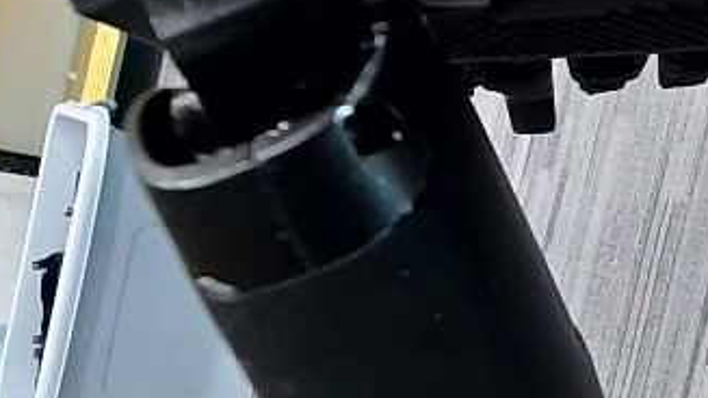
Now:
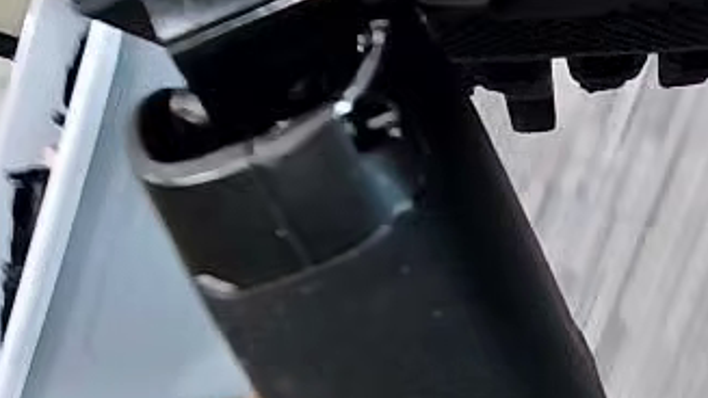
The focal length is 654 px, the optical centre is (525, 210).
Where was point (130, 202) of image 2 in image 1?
[128, 269]
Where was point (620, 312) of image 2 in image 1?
hidden
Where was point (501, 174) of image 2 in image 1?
on the gripper
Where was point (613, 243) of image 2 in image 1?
hidden
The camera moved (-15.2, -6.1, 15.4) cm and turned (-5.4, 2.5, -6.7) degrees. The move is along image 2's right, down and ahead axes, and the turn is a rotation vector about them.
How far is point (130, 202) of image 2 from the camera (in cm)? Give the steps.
Match in image 1: (128, 269)
Lens distortion: small
Without the rotation = (128, 269) rotated by (5.4, -2.5, 6.7) degrees = (88, 158)
Parallax in y = 158 - 202 = -44 px
Pixels from centre = 158 - 210 = -52 px
Depth = (focal length * move down - pixels from centre * move ahead) / parallax = (654 * (-6.1) - (-52) * 15.4) / (-44) = (-3989.4 - (-800.8)) / (-44) = -3188.6 / (-44) = 72.5 cm
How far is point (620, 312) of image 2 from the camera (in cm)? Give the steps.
Match in image 1: hidden, so can't triangulate
Estimated depth ~ 78.1 cm
